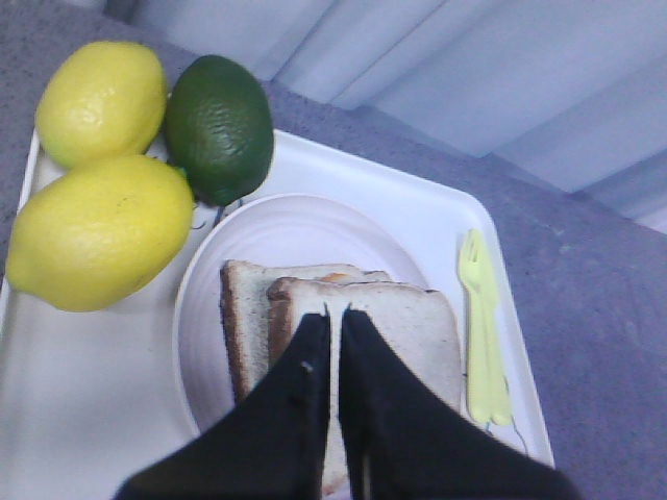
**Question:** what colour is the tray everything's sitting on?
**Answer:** white

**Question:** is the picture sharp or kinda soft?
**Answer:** it's a bit soft and grainy, but the main things are still easy to make out.

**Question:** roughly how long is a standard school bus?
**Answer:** around 35 to 45 feet

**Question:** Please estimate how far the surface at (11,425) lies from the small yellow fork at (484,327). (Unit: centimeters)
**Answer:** 34.1 centimeters

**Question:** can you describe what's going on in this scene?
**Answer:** a tray sits on a dark speckled surface, holding a round dish with sliced bread, some yellow and dark green fruit, and plastic cutlery. dark gripper fingers reach in from the bottom over the bread. there's pale, folded material in the background.

